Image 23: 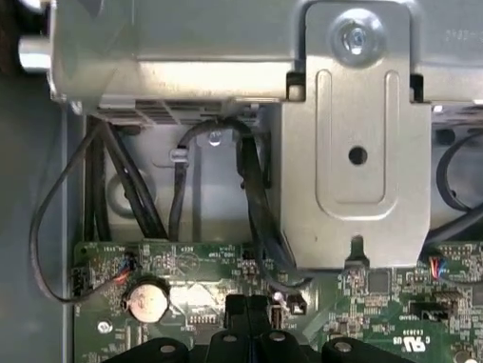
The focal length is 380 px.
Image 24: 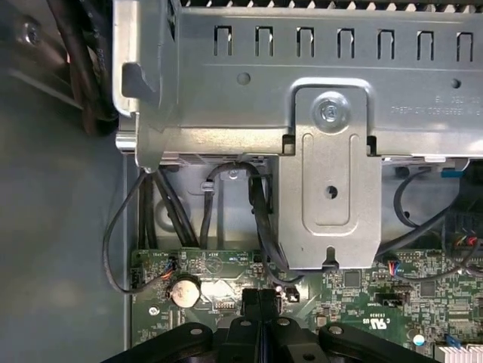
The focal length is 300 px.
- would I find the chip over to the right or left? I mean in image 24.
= right
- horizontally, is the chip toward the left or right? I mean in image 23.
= right
